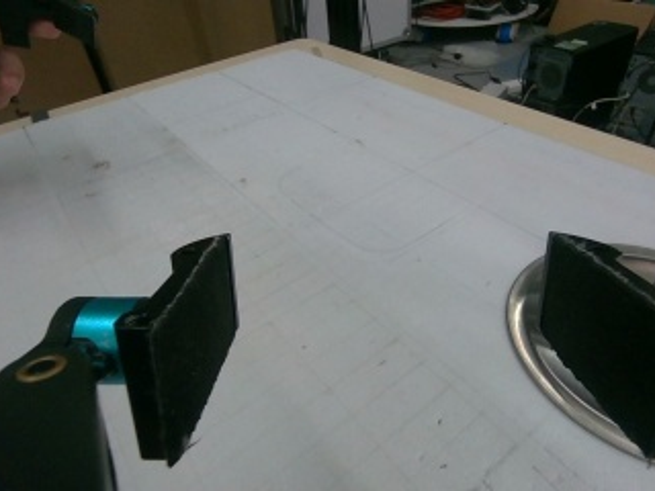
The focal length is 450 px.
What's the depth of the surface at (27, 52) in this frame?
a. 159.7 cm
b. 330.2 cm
a. 159.7 cm
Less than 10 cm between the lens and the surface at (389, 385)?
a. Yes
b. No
b. No
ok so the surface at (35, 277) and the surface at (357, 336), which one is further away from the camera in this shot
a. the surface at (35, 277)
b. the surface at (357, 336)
a. the surface at (35, 277)
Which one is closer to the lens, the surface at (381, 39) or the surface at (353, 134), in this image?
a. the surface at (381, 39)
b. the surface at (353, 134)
b. the surface at (353, 134)
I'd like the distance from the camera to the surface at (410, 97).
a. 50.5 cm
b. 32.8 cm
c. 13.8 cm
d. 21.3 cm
a. 50.5 cm
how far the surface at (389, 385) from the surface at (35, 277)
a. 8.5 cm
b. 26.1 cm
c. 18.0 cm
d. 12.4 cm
b. 26.1 cm
